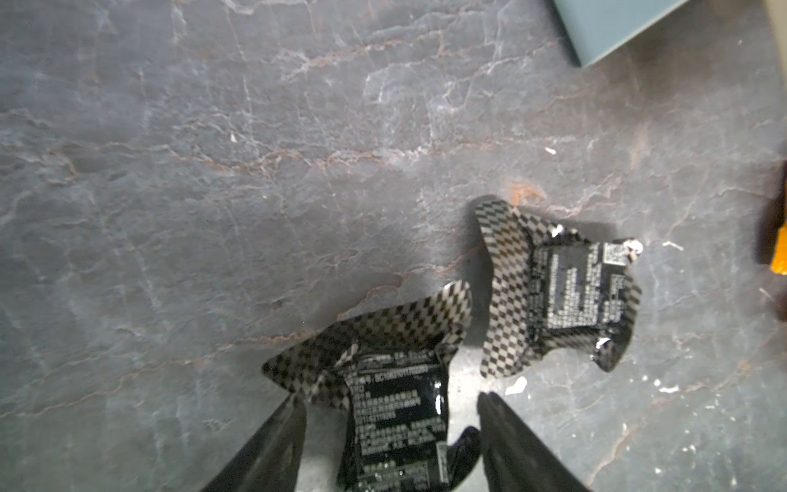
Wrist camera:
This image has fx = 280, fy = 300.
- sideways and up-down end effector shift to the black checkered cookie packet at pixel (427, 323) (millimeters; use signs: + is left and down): [-14, -19]
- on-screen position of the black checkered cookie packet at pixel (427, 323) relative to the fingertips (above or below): above
